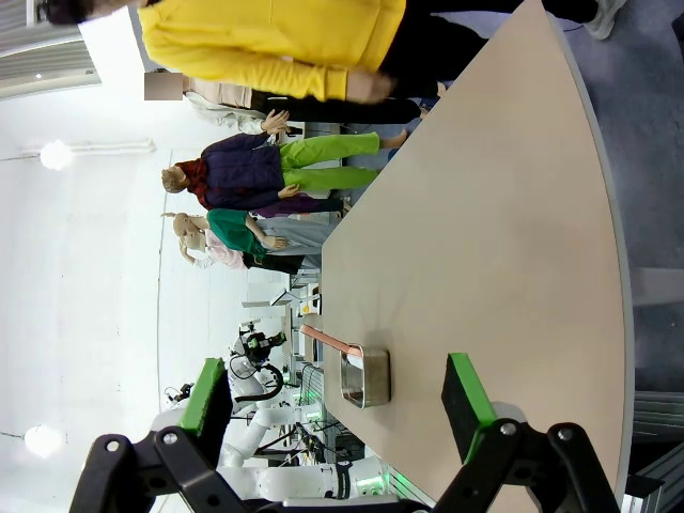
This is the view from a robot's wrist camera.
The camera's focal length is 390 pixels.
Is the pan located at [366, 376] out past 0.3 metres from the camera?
yes
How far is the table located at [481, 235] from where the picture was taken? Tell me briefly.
I'd say 0.44 metres.
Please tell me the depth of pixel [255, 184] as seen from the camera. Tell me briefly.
Close to 2.54 metres.
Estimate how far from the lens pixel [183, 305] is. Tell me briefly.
Pixel [183, 305] sits about 4.71 metres away.
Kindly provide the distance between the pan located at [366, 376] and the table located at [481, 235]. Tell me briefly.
0.36 metres
